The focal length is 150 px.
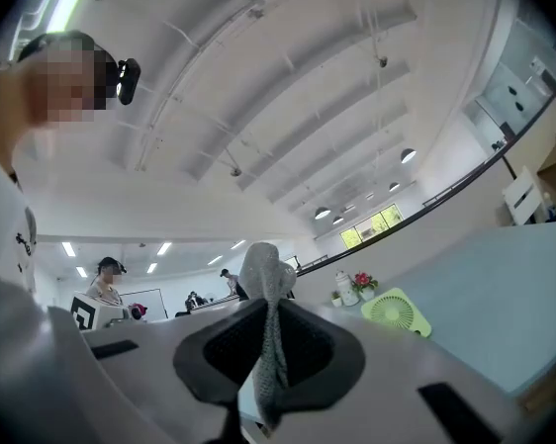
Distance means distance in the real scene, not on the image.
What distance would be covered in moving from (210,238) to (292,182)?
318.3 cm

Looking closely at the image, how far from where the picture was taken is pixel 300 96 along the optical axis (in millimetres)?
2370

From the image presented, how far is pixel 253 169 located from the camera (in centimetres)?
374.2

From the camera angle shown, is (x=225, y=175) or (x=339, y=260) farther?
(x=225, y=175)

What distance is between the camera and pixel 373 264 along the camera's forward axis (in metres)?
0.771

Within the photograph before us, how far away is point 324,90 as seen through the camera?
2387 mm

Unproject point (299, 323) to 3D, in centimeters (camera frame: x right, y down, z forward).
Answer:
(1.2, 5.9, 7.6)

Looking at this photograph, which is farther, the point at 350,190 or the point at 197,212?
the point at 350,190

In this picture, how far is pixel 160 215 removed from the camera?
83.87 inches

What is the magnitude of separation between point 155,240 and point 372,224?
21.214ft

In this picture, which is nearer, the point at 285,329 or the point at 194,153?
the point at 285,329

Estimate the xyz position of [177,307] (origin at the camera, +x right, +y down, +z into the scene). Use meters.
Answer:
(-3.423, 2.911, 4.107)

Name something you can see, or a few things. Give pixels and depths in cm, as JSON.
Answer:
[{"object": "grey cloth", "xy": [267, 281], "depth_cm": 10.5}, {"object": "fan", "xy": [396, 312], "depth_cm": 28.8}]

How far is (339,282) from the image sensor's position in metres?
0.707

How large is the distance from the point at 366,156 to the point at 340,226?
9.517 ft

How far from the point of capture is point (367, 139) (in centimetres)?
394.8

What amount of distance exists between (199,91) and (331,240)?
20.060ft

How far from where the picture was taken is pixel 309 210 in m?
6.444
